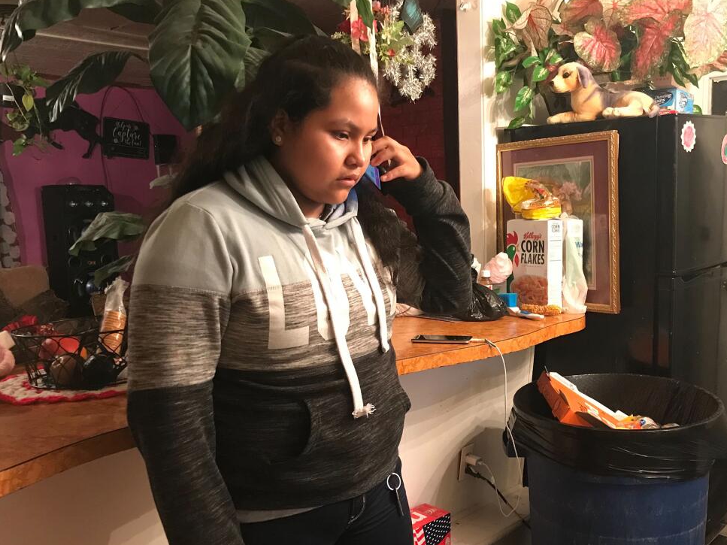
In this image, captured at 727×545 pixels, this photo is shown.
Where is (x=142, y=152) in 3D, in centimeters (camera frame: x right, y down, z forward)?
(-84, -45, 264)

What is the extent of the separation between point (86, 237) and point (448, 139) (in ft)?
10.4

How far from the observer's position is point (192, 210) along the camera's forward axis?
89cm

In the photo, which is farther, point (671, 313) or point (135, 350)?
point (671, 313)

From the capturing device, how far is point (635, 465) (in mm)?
1565

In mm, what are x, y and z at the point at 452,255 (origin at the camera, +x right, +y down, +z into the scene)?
(172, -32, 1310)

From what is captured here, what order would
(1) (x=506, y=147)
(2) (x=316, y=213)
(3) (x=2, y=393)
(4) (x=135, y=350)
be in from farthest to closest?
(1) (x=506, y=147), (3) (x=2, y=393), (2) (x=316, y=213), (4) (x=135, y=350)

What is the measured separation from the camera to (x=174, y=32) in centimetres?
116

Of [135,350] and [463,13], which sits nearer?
[135,350]

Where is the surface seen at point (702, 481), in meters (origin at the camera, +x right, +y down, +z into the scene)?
(0.86, 0.53, 1.67)

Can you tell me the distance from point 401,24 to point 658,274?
3.59 ft

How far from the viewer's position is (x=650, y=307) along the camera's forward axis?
6.97 ft

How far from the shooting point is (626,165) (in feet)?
7.03

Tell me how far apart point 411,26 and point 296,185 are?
1.14m

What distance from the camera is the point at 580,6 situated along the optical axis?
2.19m

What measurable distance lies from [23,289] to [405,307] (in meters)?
1.12

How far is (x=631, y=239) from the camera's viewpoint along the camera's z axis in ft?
7.07

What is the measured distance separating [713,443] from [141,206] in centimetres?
206

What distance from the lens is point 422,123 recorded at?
15.2 feet

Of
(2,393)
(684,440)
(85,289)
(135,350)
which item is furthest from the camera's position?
(85,289)

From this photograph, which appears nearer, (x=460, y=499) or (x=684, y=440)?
(x=684, y=440)

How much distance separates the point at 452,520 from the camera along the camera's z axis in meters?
2.23

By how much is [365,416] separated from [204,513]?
274 mm
